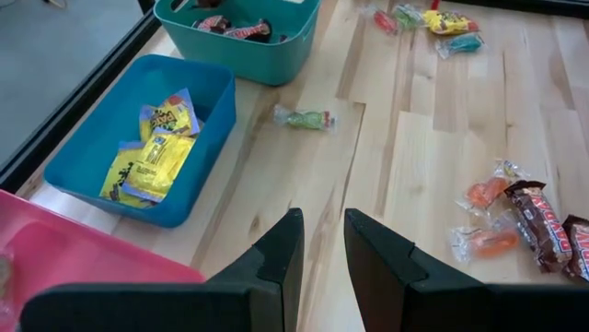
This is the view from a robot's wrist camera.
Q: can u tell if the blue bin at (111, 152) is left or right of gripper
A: left
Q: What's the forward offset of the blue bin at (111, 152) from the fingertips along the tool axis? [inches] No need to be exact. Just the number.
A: 9
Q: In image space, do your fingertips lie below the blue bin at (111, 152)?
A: yes
